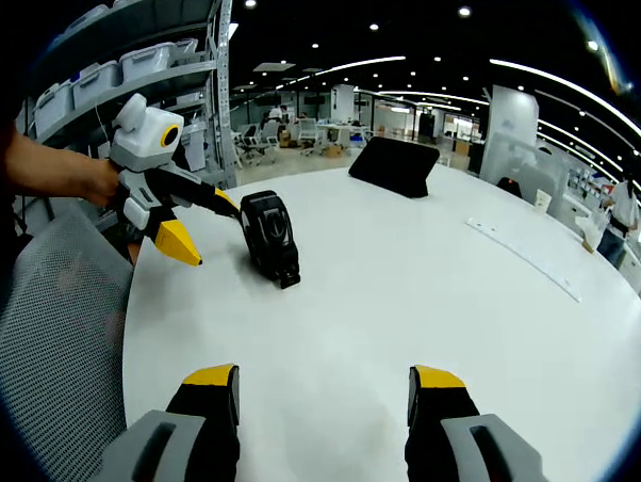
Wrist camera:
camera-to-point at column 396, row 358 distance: 164 mm.
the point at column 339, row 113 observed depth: 5132 mm.
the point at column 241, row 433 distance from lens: 108 mm.
